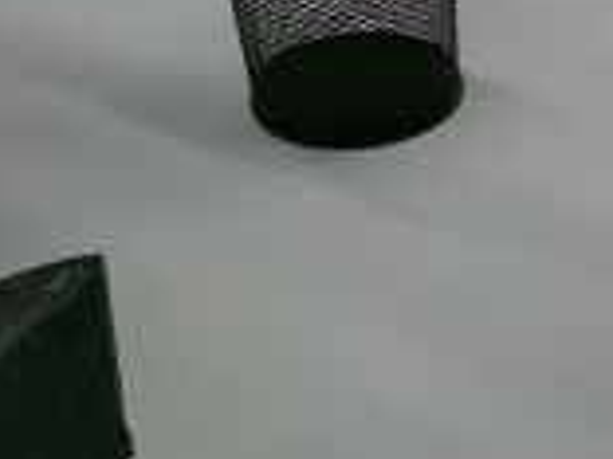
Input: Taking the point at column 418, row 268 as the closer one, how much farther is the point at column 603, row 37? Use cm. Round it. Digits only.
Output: 10
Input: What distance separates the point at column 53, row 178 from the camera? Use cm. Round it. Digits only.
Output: 31
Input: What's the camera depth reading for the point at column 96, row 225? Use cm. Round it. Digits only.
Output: 29
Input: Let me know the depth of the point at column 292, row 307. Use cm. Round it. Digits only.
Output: 24
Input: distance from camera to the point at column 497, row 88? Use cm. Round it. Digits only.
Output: 33
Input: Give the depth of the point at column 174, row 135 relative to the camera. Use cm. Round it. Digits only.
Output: 33
